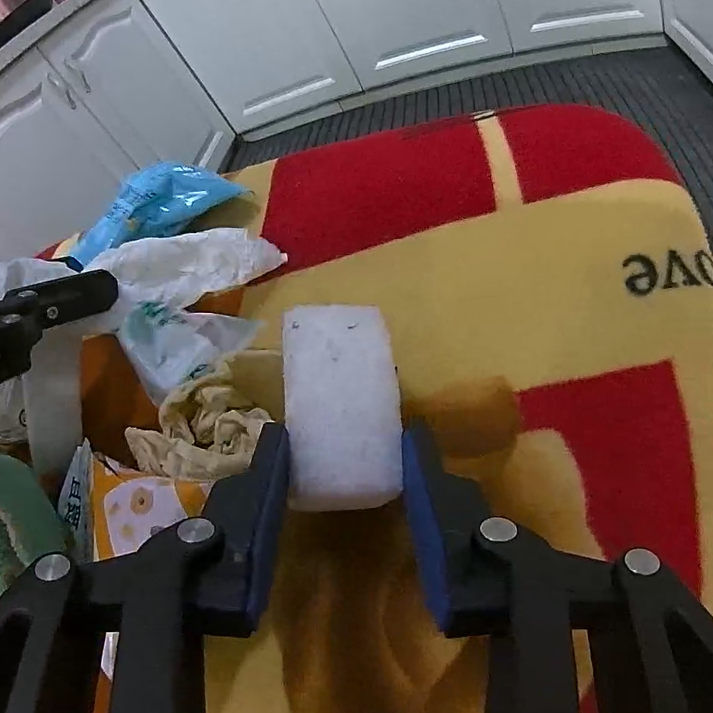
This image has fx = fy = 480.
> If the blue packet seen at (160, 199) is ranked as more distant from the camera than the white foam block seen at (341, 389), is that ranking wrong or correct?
Correct
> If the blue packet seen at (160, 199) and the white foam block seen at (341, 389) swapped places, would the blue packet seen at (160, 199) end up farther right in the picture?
Yes
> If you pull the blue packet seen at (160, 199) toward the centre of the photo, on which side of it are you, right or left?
Right
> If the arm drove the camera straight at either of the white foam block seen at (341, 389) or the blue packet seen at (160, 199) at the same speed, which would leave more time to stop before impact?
The blue packet
